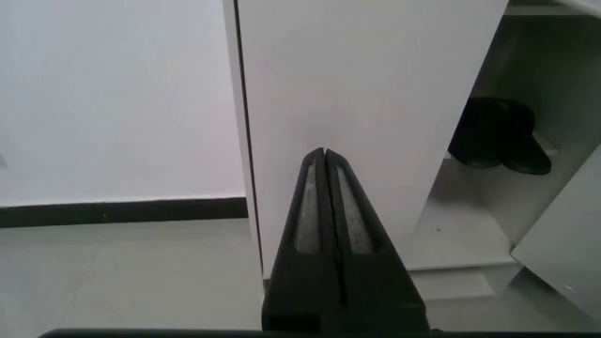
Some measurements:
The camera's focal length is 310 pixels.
the black slippers at (497, 136) depth value - 0.461 m
real distance the black slippers at (497, 136) to pixel (574, 102) - 0.111 m
distance between pixel (514, 206) and pixel (358, 167) - 0.393 m
